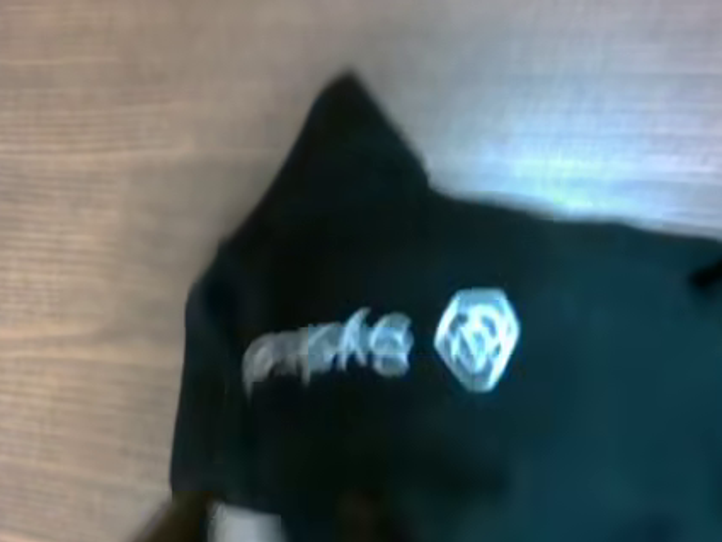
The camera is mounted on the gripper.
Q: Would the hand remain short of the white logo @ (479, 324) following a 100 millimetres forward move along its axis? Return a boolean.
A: false
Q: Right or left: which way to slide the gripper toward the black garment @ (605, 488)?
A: I'd say right.
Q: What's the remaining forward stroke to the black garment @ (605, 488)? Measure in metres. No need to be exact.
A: 0.10 metres.
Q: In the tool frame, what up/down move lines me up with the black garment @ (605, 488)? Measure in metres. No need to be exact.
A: Shift 0.10 metres down.
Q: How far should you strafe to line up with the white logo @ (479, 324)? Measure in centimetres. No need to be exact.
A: 6 centimetres to the right, approximately.
